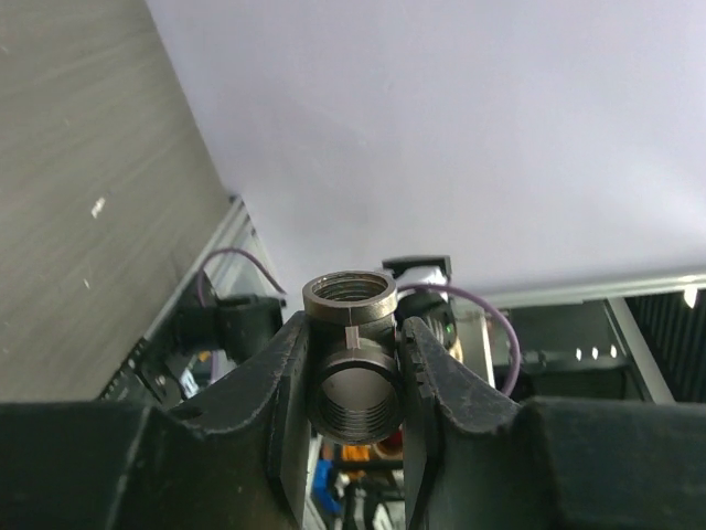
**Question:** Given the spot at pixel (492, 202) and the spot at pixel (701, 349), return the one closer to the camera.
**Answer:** The spot at pixel (492, 202).

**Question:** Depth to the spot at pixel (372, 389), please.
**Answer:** 117 millimeters.

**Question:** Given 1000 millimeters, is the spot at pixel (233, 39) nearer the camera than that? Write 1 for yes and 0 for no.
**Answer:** 1

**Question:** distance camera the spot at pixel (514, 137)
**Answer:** 742 millimeters.

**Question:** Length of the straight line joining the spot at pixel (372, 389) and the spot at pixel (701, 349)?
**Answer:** 4436 millimeters.

